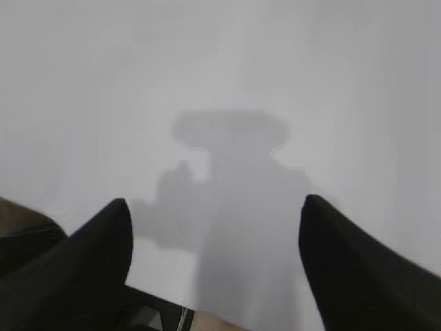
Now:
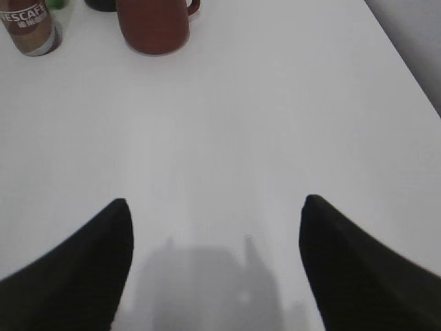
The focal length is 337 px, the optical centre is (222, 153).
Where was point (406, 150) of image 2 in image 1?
out of view
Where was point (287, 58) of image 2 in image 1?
out of view
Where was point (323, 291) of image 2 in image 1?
on the gripper
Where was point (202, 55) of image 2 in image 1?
out of view
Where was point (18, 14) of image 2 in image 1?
out of view
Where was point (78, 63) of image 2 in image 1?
out of view
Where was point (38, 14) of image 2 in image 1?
out of view
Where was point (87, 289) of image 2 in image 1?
on the gripper
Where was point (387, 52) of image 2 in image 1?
out of view
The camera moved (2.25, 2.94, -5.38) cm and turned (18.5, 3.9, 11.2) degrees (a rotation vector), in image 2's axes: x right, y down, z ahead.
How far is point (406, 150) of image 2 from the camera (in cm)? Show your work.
Match in image 1: out of view, so can't triangulate
Estimated depth ≈ 31.4 cm
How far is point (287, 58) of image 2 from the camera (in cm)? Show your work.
Match in image 1: out of view, so can't triangulate
Estimated depth ≈ 38.9 cm
